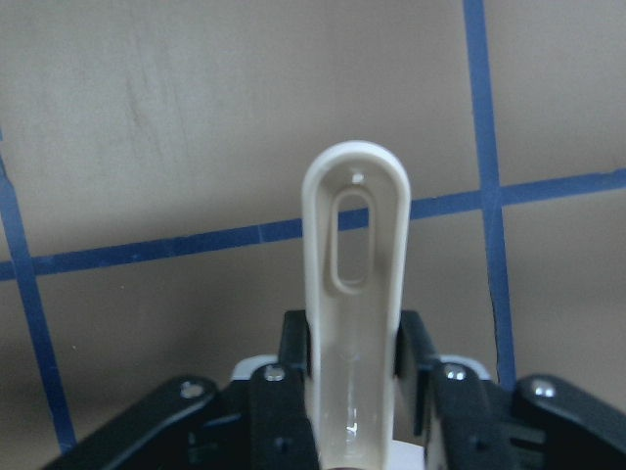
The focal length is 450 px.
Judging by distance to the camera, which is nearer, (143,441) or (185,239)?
(143,441)

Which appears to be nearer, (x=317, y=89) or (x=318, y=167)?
(x=318, y=167)

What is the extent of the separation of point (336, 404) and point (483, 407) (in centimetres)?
8.6

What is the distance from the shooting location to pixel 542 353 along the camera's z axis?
23.1 cm

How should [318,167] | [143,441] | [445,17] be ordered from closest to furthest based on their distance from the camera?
1. [143,441]
2. [318,167]
3. [445,17]

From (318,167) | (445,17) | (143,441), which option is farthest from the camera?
(445,17)

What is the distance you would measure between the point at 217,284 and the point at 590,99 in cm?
20.4

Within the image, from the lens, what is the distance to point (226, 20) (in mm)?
216

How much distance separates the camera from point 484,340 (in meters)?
0.23

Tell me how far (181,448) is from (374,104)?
0.17 m

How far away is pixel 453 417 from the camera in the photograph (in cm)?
8.8

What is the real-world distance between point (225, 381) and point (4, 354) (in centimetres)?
11.3

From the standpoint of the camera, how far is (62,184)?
0.22 m

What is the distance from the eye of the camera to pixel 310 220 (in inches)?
5.53

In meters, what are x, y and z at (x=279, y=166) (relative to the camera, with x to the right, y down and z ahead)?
(-0.019, -0.033, 0.222)

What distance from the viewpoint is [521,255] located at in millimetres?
226

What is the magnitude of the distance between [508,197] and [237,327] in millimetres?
150

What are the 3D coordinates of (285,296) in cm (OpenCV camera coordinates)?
(-1.6, 3.1, 22.7)

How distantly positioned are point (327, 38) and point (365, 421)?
171 mm

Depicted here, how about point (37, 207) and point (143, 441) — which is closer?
point (143, 441)

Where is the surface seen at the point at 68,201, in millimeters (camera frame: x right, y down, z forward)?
(-122, -16, 223)

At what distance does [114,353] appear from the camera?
22.8 centimetres

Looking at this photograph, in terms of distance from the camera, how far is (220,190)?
222mm
